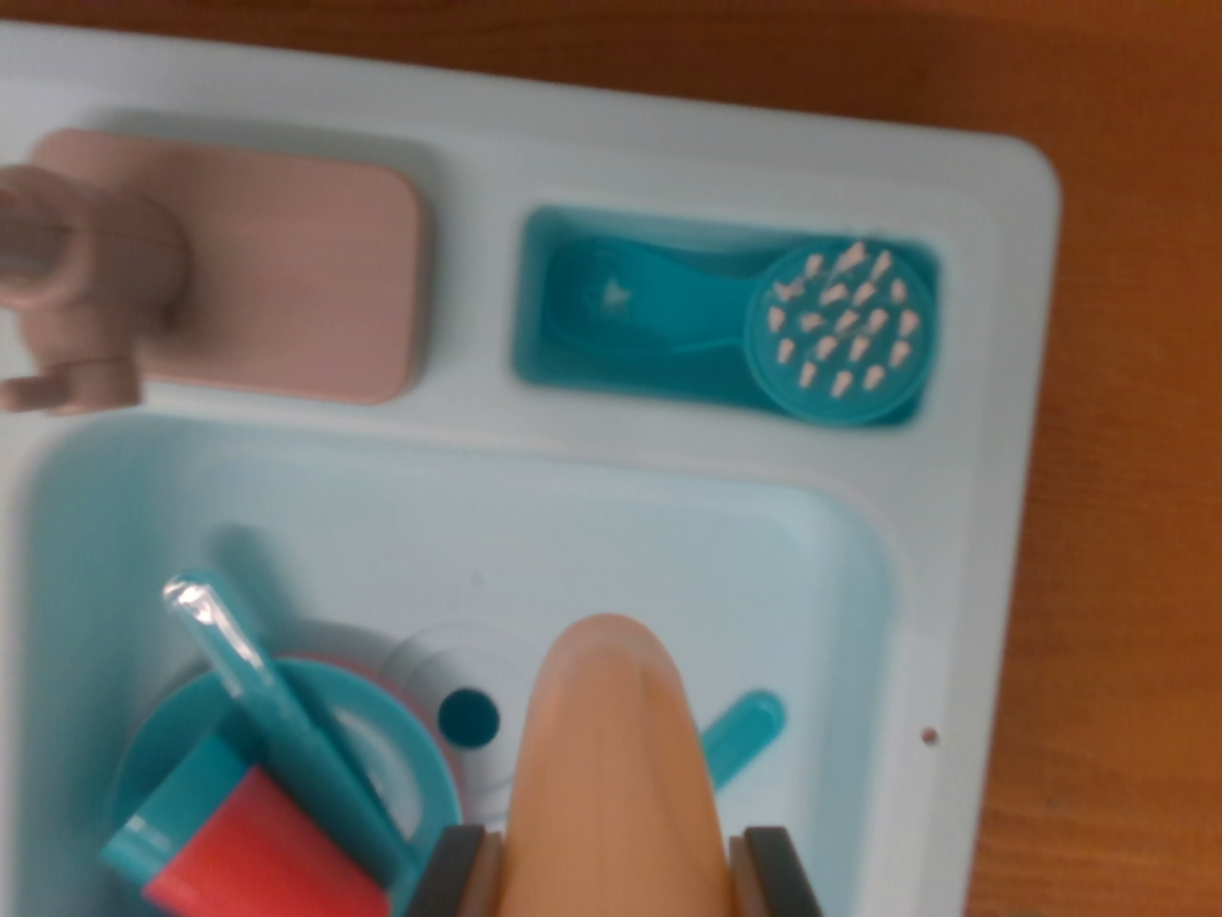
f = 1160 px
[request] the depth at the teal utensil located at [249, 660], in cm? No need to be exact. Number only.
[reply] 31
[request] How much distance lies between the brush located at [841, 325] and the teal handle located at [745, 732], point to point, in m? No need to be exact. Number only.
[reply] 0.13
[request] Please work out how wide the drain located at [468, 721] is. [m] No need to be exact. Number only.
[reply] 0.02
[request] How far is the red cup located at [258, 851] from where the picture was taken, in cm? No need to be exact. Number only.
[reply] 30
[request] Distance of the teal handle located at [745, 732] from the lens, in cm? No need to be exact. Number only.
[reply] 33
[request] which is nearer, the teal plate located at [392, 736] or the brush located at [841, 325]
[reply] brush
